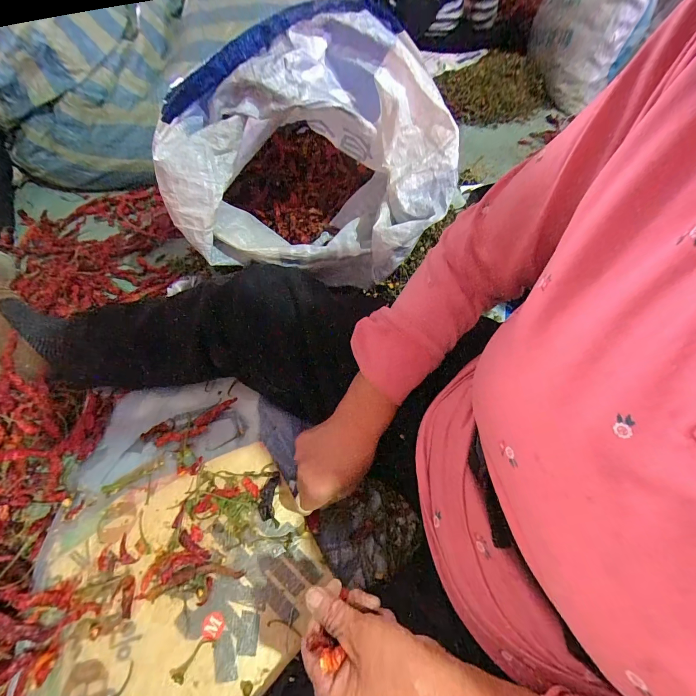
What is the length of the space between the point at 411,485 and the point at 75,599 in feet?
1.24

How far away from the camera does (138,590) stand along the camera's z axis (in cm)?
34.6

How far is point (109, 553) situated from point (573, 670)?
16.95 inches

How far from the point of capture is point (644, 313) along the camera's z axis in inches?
6.11

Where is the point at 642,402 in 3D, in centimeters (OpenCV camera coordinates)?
(13.1, 2.4, 14.9)

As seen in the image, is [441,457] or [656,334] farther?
[441,457]

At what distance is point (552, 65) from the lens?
1060mm

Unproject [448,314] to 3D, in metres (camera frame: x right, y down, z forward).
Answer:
(0.102, -0.034, 0.338)

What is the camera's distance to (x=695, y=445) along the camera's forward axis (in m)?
0.13

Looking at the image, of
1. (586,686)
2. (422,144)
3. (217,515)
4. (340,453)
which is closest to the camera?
(586,686)

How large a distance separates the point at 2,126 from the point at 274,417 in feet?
3.02

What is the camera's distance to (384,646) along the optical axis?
0.23m

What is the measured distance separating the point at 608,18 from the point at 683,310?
1432 mm

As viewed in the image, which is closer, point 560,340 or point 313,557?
point 560,340

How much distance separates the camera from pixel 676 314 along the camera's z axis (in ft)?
0.47

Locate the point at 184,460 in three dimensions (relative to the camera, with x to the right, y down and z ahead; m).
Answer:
(-0.203, 0.140, 0.418)

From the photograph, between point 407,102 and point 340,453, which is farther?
point 407,102

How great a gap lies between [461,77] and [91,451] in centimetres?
143.5

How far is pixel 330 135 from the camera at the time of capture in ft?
1.49

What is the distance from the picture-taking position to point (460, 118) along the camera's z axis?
1037mm

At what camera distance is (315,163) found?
62.5 cm

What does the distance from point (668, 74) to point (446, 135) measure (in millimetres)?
288

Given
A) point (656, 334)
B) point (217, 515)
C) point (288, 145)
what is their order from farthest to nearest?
point (288, 145) → point (217, 515) → point (656, 334)
